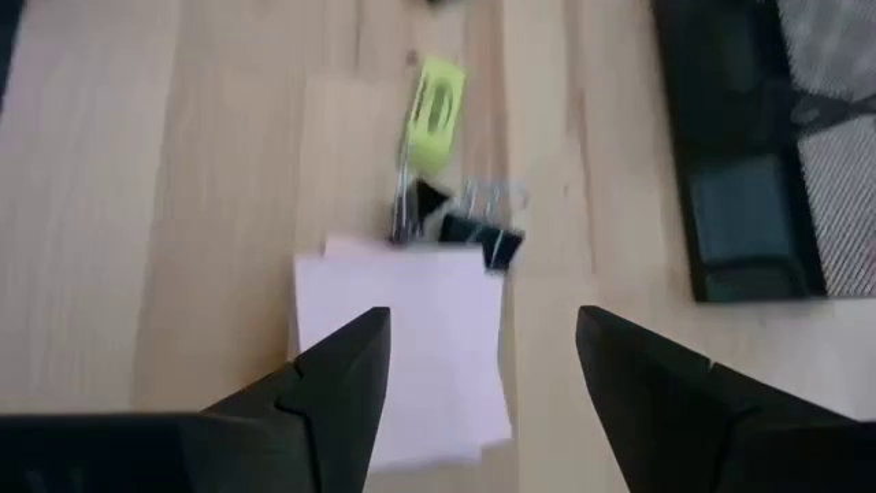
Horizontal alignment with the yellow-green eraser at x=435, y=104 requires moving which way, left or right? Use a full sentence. Relative to the end effector, the yellow-green eraser at x=435, y=104 falls on the left.
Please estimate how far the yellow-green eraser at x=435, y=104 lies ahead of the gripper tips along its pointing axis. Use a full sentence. Ignoring sideways offset, the yellow-green eraser at x=435, y=104 is ahead of the fingertips along the gripper's pointing direction by 11.7 cm.
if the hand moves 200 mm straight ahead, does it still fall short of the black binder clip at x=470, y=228 no
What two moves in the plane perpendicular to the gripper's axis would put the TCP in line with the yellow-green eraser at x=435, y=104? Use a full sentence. To line the gripper up with the yellow-green eraser at x=435, y=104 in its own frame, it should move 1.3 cm to the left and 4.5 cm up.
